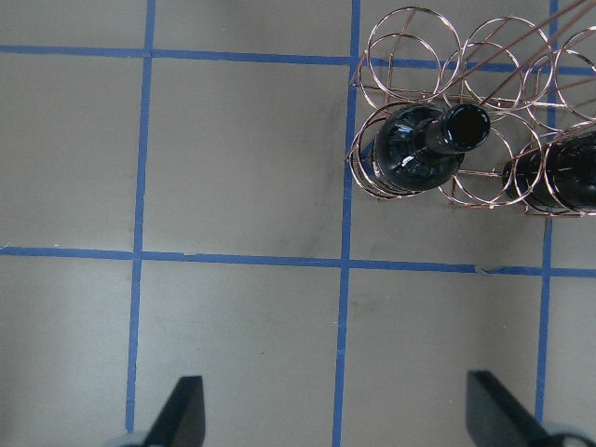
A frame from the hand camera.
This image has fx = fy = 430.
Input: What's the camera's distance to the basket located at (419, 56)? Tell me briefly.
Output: Along the camera's viewing axis, the basket located at (419, 56) is 50.7 cm out.
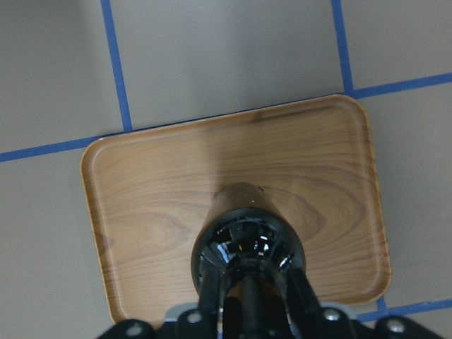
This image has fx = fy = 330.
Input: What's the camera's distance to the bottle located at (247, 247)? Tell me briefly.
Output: Along the camera's viewing axis, the bottle located at (247, 247) is 17.3 cm out.
